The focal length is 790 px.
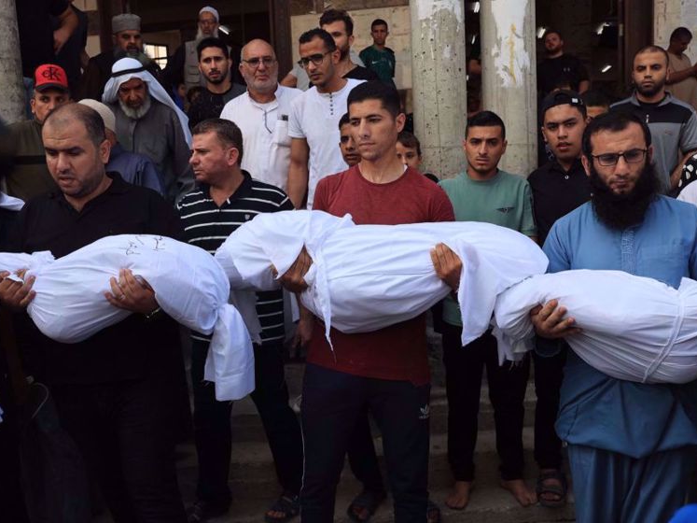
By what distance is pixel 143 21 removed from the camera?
489 inches

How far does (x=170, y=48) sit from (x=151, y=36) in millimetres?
335

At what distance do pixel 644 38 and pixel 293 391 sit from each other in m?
5.10

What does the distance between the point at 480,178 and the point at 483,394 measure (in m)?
1.42

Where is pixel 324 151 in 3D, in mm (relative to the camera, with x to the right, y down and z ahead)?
(-142, -644, 4669)

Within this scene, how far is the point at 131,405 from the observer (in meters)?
3.01

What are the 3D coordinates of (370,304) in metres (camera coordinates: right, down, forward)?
(0.08, 0.15, 2.79)

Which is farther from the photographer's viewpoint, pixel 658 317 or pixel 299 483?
pixel 299 483

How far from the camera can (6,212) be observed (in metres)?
3.58

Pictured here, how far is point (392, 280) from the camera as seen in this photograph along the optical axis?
9.02 feet

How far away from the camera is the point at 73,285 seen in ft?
9.12

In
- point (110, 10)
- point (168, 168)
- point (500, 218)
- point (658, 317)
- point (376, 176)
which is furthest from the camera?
point (110, 10)

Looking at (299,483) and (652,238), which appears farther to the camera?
(299,483)

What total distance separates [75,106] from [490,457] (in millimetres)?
2704

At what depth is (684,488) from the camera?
9.05ft

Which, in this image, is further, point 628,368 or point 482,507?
point 482,507

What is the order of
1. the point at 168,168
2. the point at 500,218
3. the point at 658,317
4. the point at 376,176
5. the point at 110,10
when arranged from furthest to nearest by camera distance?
the point at 110,10 → the point at 168,168 → the point at 500,218 → the point at 376,176 → the point at 658,317

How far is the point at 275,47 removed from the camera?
812cm

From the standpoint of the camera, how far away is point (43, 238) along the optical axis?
313 centimetres

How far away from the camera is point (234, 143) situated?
370 cm

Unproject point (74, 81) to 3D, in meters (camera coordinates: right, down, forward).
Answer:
(-2.18, -1.43, 6.34)

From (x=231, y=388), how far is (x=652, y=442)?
1.46 metres

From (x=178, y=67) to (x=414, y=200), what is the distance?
4.81m
